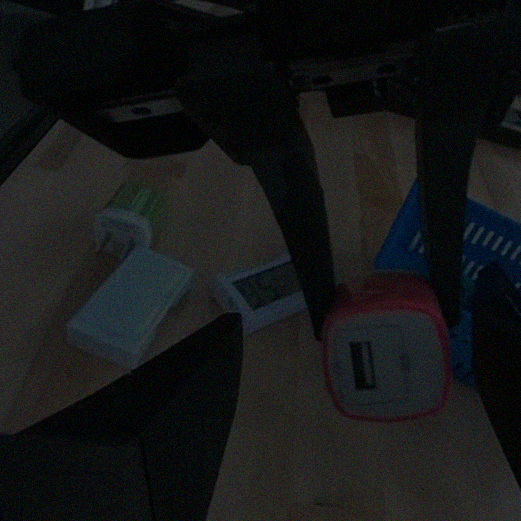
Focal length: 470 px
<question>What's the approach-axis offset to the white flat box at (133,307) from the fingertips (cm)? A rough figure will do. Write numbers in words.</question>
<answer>Eleven centimetres.</answer>
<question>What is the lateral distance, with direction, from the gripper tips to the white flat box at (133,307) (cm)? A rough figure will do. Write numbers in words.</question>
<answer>Left by ten centimetres.</answer>
